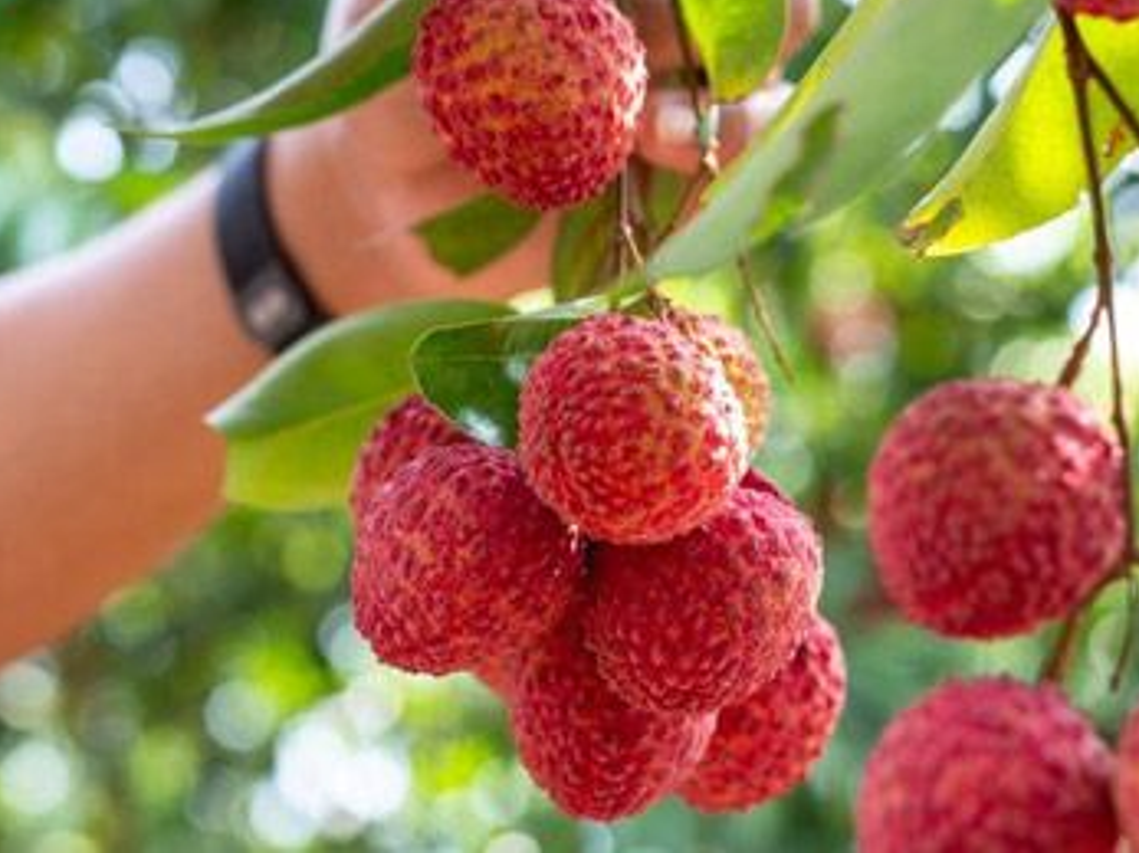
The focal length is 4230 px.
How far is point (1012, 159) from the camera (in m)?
0.551
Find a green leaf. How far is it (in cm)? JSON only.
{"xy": [914, 47], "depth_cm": 44.1}
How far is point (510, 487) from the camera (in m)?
0.518
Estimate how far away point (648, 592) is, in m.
0.515
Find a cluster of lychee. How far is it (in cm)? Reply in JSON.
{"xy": [608, 572], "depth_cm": 52.7}
